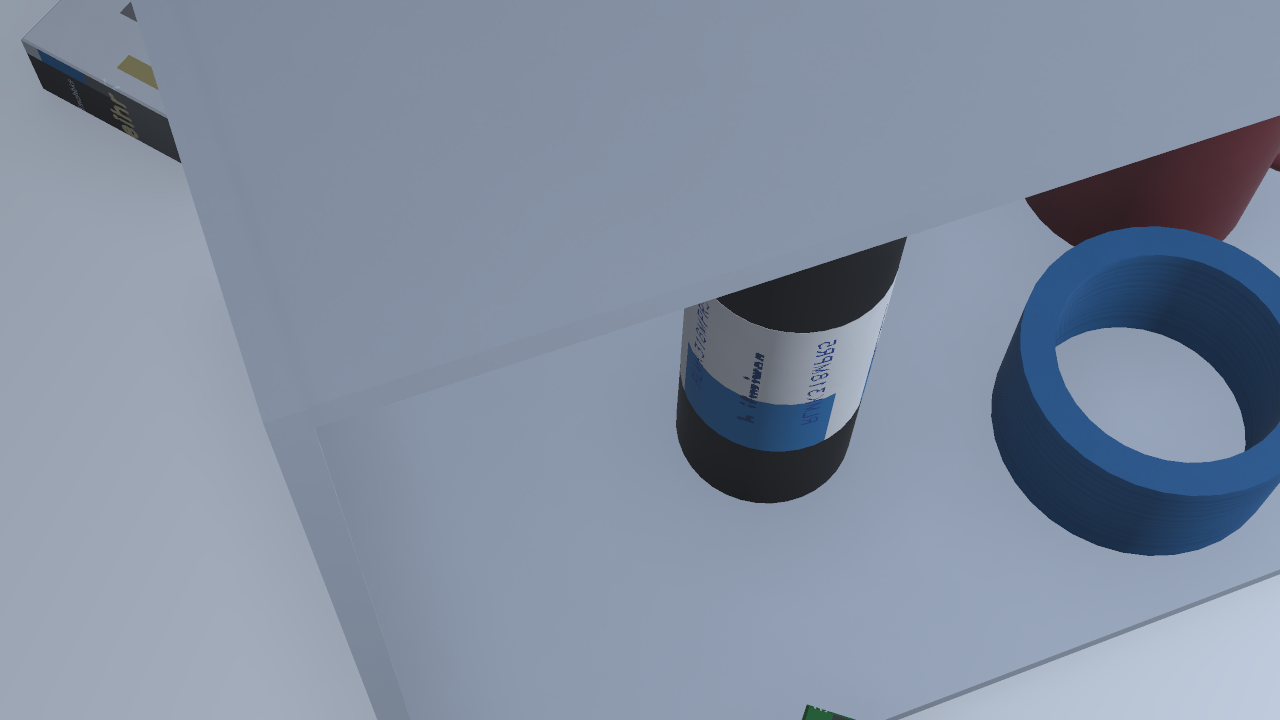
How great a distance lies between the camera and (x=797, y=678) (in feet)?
1.81

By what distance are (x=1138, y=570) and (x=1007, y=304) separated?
0.350 feet

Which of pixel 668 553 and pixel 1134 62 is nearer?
pixel 1134 62

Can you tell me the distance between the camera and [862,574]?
568 millimetres

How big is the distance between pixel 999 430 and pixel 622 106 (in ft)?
1.12

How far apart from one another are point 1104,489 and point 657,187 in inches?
12.53

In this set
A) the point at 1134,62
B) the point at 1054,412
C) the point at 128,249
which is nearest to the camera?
the point at 1134,62

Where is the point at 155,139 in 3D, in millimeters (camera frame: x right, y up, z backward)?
(-180, 82, -645)

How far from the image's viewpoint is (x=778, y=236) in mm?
263

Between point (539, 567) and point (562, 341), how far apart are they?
1.040 feet

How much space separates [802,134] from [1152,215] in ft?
1.18

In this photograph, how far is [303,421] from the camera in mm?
250

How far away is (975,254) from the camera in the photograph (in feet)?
2.06

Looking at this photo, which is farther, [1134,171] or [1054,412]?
[1134,171]

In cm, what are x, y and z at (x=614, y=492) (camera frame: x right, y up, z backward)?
(-0.9, -4.4, -58.1)

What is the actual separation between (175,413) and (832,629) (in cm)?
23.7

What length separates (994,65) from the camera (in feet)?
0.92

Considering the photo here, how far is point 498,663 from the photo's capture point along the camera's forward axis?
552 millimetres

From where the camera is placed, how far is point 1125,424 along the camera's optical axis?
1.957 feet

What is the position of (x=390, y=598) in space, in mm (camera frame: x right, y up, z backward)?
(-81, -77, -561)

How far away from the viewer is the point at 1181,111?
0.906ft

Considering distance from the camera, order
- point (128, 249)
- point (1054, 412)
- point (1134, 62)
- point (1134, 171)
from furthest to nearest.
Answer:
point (128, 249)
point (1134, 171)
point (1054, 412)
point (1134, 62)
